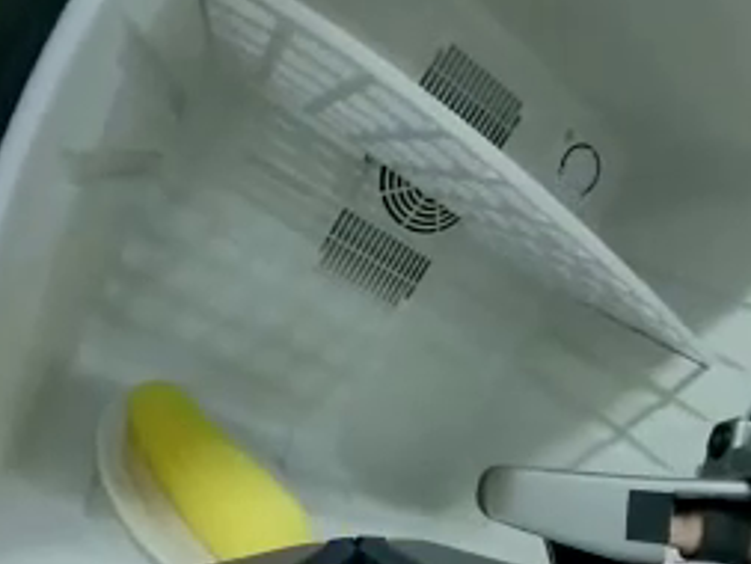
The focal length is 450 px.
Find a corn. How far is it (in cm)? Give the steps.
Position in the image: (215, 473)
Edge pixels: (176, 512), (239, 449)
Apparent span = √((239 - 176)² + (512 - 449)²) = 89 px
Actual span ≈ 5.2 cm
Distance = focal length · actual span / apparent span = 450 · 5.2 / 89 = 26.3 cm
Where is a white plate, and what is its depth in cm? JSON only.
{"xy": [129, 515], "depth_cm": 22.6}
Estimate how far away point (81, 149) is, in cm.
12.4
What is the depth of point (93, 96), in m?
0.112
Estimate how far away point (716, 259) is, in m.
0.273
